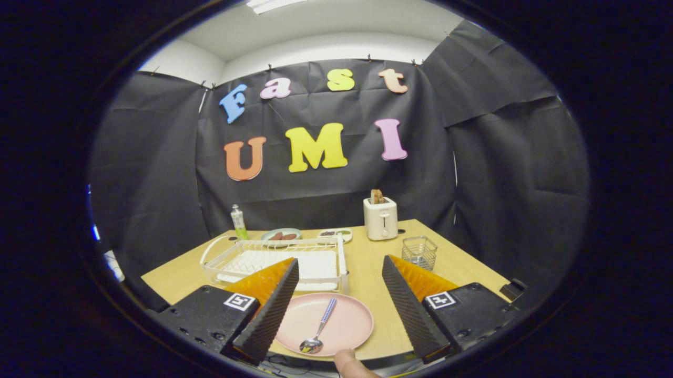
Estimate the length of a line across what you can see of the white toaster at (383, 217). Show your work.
Real size ≈ 12.6 cm
Opposite edges: (364, 219), (397, 217)
Size in pixels = √((397 - 364)² + (219 - 217)²) = 33 px
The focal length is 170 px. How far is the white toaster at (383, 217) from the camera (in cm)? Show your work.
Distance = focal length · real size / size in pixels = 170 · 12.6 / 33 = 64.9 cm
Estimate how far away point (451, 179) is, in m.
0.911
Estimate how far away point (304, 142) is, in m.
0.917
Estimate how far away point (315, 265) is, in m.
0.464
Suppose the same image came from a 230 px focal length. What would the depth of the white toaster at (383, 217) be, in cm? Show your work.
Distance = focal length · real size / size in pixels = 230 · 12.6 / 33 = 87.8 cm
